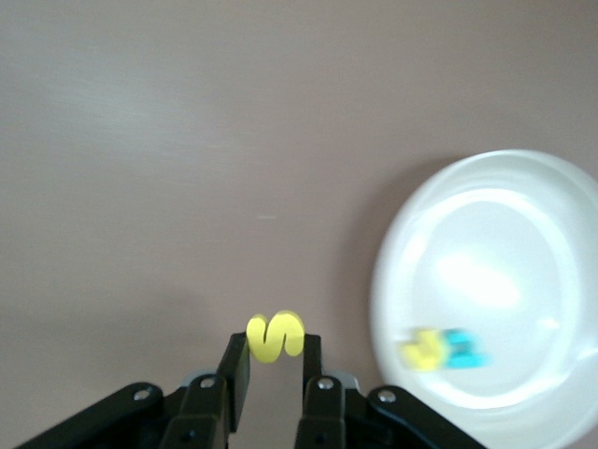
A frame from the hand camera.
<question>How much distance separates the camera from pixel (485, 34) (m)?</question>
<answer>It's roughly 0.270m from the lens.</answer>
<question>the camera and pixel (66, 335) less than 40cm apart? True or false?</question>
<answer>True</answer>
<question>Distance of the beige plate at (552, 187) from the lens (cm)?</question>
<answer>Roughly 25.5cm.</answer>
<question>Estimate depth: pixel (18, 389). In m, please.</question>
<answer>Pixel (18, 389) sits about 0.195m away.</answer>
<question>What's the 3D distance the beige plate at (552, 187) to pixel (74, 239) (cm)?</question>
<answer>Estimated: 31.5cm.</answer>
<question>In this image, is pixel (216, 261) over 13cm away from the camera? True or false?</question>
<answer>True</answer>
